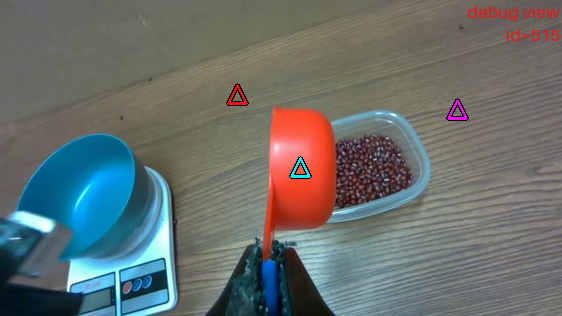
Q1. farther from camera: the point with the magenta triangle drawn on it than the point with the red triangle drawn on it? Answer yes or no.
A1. no

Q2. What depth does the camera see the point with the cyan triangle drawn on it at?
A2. approx. 92mm

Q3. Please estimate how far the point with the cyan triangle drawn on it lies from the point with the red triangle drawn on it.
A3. approx. 441mm

